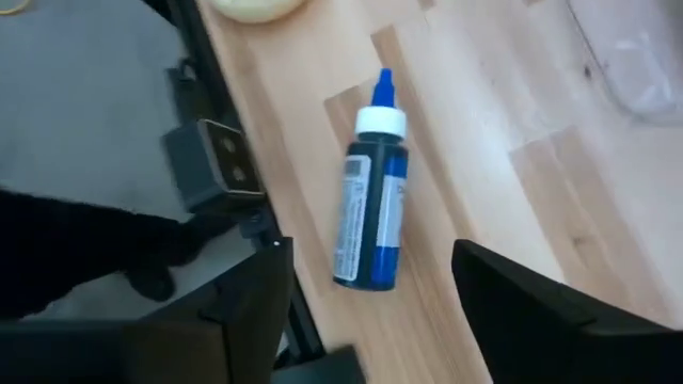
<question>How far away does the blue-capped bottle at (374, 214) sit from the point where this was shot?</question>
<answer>0.180 m</answer>
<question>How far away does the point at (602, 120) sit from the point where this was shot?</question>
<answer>0.190 m</answer>
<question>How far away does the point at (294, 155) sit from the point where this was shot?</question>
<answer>0.225 m</answer>
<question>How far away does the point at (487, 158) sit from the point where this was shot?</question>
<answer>0.202 m</answer>
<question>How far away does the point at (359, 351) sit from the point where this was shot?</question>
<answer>0.212 m</answer>
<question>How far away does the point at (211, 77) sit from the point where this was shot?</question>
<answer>0.240 m</answer>
